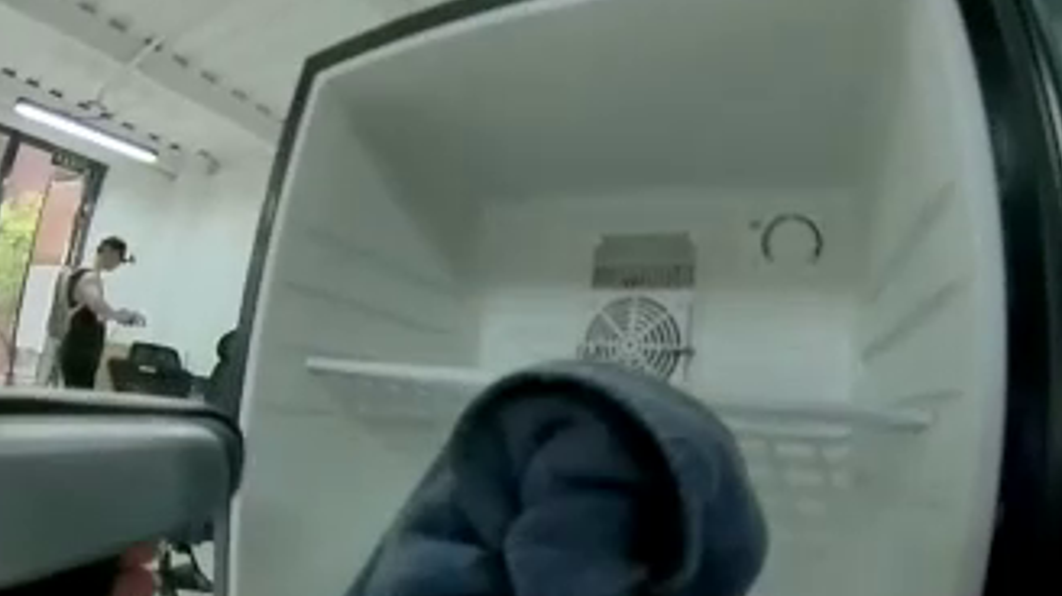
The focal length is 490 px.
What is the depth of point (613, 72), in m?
0.266
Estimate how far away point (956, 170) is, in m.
0.151
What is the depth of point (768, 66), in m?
0.239
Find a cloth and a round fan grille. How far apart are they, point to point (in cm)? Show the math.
Cloth: pixel (584, 503), depth ≈ 9.7 cm
Round fan grille: pixel (636, 332), depth ≈ 38.7 cm
Difference in the image plane ≈ 7.5 cm
Depth difference = 38.7 - 9.7 = 29.0 cm
Total distance = √(difference in the image plane² + depth difference²) = √(7.5² + 29.0²) = 30.0 cm
